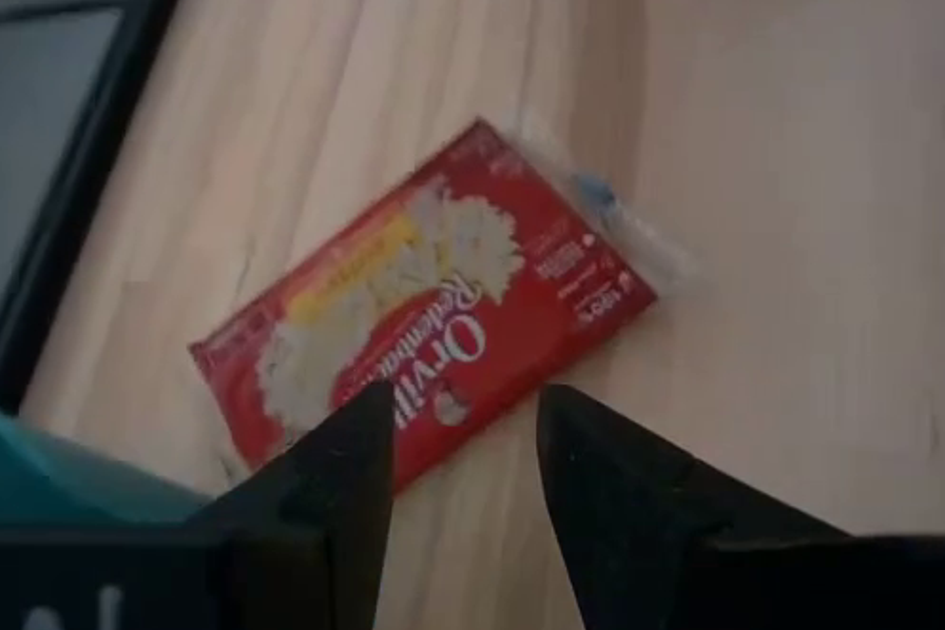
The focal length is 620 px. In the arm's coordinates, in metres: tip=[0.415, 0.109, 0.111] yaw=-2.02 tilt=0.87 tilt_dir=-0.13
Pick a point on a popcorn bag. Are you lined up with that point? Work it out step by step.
Popcorn bag: at (434, 330)
Where the gripper would land if lowered vertically: (569, 507)
Offset right in the picture ~ -0.039 m
Offset up in the picture ~ 0.063 m
Picture right, in the arm's axes = (cos(yaw), sin(yaw)) = (cos(-2.02), sin(-2.02)) = (-0.434, -0.901)
Picture up, in the arm's axes = (-sin(yaw), cos(yaw)) = (0.901, -0.434)
Move = offset right * picture right + offset up * picture up = -0.039 * (-0.434, -0.901) + 0.063 * (0.901, -0.434) = (0.074, 0.008) m
Target = tip + move = (0.415, 0.109) + (0.074, 0.008) = (0.489, 0.117) m
Length of the move = sqrt(0.074**2 + 0.008**2) = 0.074 m
Lined up (within 0.02 m)? 0.074 >= 0.02, so no
